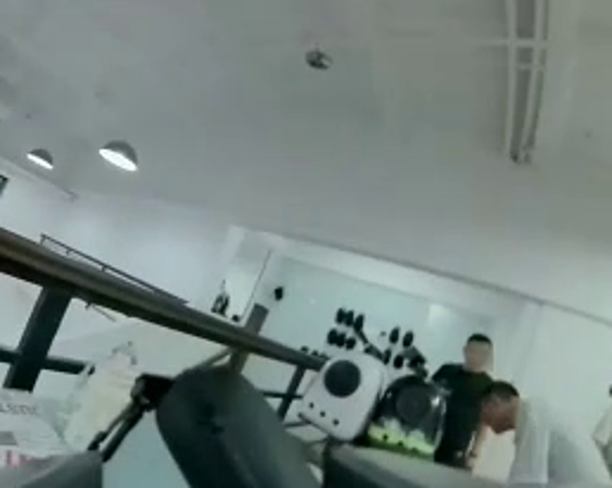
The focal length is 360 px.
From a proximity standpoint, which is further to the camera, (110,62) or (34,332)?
(110,62)

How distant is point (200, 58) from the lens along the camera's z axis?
3841 mm

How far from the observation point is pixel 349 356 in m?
1.72

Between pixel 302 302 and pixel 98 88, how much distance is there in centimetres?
470.6

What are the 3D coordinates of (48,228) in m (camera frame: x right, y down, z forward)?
(-4.880, -0.393, 5.701)

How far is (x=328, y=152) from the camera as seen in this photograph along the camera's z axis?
171.44 inches

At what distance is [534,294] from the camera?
120.46 inches

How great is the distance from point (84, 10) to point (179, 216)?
10.187 feet

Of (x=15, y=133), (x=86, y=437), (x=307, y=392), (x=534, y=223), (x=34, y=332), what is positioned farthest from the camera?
(x=15, y=133)

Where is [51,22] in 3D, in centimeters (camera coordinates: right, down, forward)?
(-303.8, -296.2, 343.1)

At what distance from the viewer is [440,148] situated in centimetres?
388.8

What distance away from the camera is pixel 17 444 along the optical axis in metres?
0.30

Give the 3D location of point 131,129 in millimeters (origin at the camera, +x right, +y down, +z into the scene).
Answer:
(-2894, -2052, 5513)

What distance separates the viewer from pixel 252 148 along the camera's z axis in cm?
480.4

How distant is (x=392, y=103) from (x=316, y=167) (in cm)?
113.8

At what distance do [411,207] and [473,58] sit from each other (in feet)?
5.04

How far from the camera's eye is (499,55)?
275.5 centimetres

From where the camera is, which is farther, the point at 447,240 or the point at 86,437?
the point at 447,240

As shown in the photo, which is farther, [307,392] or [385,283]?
[385,283]

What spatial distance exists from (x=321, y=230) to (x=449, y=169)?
1.51m

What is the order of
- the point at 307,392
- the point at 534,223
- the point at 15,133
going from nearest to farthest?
the point at 307,392
the point at 534,223
the point at 15,133

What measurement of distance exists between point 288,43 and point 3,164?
559.9cm

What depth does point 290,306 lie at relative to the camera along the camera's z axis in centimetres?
585.3
